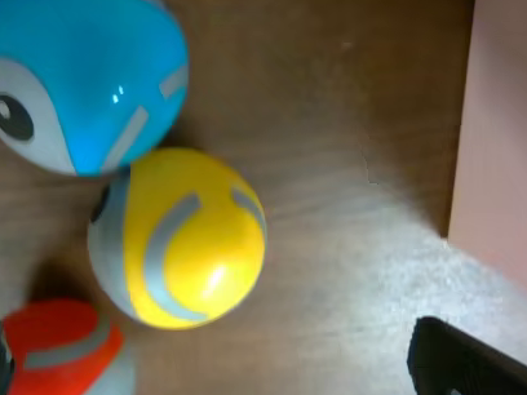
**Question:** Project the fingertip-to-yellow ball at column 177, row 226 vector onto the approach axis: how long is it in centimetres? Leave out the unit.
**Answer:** 3.3

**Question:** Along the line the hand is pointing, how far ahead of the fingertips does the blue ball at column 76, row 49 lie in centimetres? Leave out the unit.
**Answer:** 3.5

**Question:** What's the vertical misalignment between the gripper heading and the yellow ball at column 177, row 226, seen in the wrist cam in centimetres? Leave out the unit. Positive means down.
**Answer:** -1.1

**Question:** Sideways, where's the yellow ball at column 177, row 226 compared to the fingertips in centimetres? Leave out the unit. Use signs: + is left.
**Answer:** 1.0

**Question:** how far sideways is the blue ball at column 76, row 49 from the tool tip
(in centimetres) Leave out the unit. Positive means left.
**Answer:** 3.3

